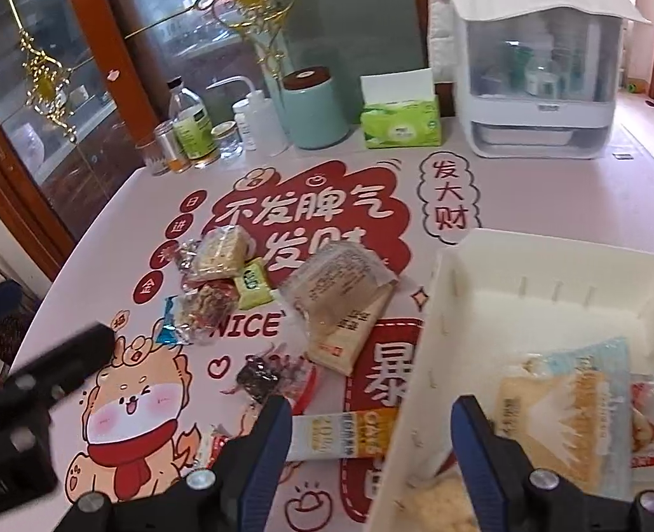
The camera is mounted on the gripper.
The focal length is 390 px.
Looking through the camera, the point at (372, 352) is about 15.0 inches away.
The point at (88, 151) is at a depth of 58.4 inches.
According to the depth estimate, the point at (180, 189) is 28.5 inches from the camera.
